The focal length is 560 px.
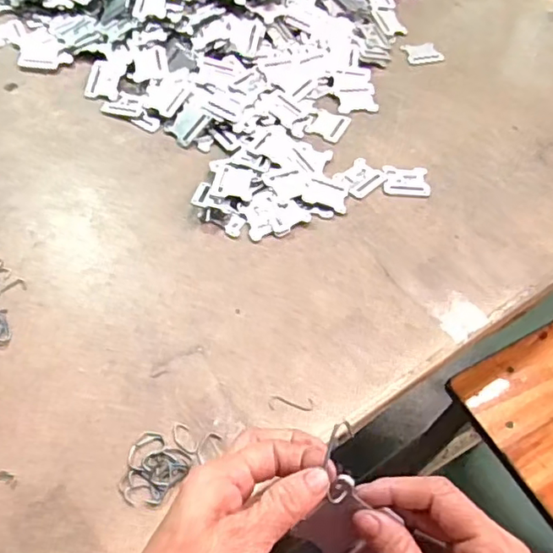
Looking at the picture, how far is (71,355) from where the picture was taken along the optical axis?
19.82 inches

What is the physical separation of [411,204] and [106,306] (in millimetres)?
342

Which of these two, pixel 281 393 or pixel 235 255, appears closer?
pixel 281 393

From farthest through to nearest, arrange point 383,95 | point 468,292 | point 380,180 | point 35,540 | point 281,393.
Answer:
1. point 383,95
2. point 380,180
3. point 468,292
4. point 281,393
5. point 35,540

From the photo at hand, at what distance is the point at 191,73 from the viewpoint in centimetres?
70.5

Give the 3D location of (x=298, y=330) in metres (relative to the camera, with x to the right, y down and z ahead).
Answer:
(0.020, 0.050, 0.529)

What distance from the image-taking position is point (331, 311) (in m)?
0.539

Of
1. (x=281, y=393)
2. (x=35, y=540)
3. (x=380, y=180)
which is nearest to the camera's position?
(x=35, y=540)

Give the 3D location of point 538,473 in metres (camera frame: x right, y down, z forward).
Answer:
(0.287, 0.215, 0.617)

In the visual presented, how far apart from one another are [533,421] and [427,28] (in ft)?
1.856

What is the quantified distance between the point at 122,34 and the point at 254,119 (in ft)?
0.752

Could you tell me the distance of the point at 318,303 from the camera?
1.787 feet

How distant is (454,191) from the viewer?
2.093 feet

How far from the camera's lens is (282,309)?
541mm

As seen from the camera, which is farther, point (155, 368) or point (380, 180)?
point (380, 180)

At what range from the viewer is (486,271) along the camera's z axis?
578 mm

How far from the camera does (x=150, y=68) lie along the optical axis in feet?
2.342

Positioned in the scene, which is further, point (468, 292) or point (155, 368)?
point (468, 292)

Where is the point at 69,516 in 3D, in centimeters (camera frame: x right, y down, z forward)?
(-15.7, 18.2, 42.7)

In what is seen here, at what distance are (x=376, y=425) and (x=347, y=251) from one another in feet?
2.830

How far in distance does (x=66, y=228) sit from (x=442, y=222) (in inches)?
15.76

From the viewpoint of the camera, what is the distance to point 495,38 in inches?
32.59

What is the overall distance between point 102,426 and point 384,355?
0.253 metres
